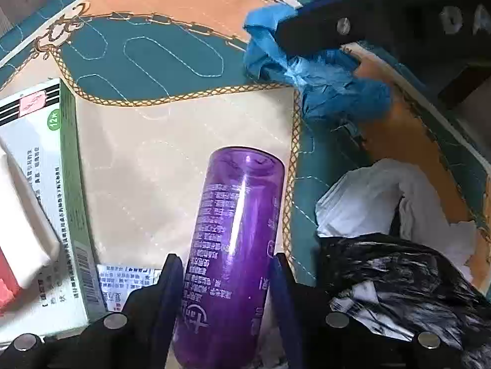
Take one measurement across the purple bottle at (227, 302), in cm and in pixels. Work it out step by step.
Actual size ≈ 3.0 cm
Edges: (183, 294), (263, 309)
Size in pixels = √((263 - 183)² + (309 - 294)²) = 81 px
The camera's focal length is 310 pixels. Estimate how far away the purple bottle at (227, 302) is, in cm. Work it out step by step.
Distance from the camera = focal length · actual size / size in pixels = 310 · 3.0 / 81 = 11.5 cm
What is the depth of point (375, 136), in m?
0.15
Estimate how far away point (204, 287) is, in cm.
10.5
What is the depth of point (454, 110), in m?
0.45
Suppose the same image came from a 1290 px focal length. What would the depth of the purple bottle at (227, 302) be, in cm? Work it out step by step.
Distance from the camera = focal length · actual size / size in pixels = 1290 · 3.0 / 81 = 47.8 cm
